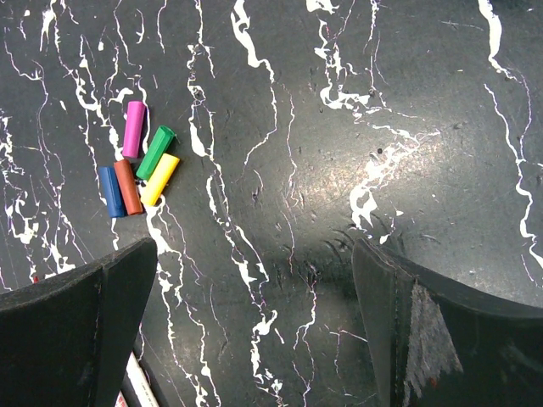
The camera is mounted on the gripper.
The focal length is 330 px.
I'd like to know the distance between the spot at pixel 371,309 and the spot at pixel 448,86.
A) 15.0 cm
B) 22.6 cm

A

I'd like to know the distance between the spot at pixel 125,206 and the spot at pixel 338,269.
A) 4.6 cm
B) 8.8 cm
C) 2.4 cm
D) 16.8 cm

D

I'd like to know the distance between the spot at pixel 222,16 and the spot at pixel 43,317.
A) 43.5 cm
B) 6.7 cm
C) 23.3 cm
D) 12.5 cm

C

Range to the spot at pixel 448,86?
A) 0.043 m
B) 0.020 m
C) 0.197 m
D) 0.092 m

C

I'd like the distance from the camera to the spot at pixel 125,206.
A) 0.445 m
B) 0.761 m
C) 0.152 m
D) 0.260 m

D

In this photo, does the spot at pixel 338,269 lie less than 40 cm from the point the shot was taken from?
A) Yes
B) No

A

